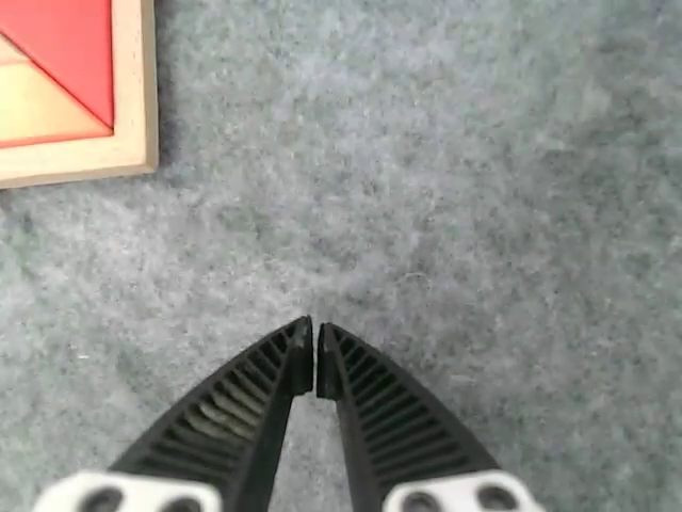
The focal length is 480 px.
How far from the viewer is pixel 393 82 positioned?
0.455 ft

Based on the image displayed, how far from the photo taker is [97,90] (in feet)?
0.451

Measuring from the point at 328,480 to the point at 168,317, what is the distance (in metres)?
0.064

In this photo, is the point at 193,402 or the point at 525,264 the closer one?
the point at 193,402

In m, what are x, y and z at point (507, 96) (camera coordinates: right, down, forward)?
(0.048, -0.042, 0.134)

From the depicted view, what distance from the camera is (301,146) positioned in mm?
140

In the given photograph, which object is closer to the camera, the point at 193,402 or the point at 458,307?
the point at 193,402

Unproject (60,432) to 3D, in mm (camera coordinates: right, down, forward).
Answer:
(-79, 52, 140)

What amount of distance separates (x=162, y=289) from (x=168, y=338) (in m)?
0.014

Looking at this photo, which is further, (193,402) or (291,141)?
(291,141)

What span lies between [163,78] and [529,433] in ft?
0.474

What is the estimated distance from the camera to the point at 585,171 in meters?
0.131

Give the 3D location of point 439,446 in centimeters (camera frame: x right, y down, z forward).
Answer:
(1.8, 3.5, 8.6)

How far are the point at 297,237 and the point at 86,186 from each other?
0.218 feet

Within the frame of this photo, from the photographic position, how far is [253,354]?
109 millimetres

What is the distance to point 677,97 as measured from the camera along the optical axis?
0.420 feet

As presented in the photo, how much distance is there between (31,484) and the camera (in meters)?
0.139

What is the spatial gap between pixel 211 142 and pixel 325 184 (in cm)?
3.6

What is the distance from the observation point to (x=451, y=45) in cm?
13.8

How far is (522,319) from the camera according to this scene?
130 millimetres

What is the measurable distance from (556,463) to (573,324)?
3.6 cm
